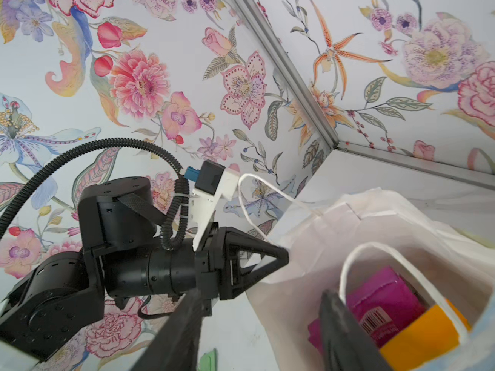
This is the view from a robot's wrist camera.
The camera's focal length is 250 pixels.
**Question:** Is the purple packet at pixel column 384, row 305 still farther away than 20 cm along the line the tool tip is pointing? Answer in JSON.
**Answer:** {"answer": false}

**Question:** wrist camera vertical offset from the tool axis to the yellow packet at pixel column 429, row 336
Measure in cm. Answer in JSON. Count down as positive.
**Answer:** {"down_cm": 17}

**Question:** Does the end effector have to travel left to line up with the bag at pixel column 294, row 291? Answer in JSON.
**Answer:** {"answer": false}

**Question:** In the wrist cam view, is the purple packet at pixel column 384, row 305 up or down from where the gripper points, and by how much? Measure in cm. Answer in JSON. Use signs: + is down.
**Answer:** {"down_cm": 19}

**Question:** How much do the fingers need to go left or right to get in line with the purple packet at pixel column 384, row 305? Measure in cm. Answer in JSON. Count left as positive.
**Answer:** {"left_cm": -15}

